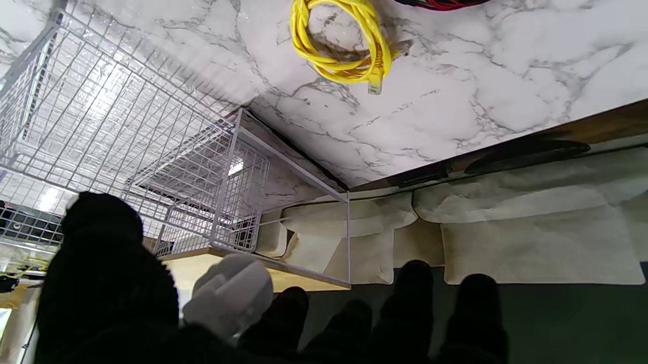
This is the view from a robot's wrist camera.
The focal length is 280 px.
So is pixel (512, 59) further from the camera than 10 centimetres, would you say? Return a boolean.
True
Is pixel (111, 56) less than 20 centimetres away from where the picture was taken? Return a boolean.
False
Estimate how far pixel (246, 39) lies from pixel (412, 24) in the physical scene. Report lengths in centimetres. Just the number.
15.0
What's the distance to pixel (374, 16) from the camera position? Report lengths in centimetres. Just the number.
21.5
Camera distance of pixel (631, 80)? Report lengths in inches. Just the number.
10.8
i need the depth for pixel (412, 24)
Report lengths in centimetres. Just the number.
23.8
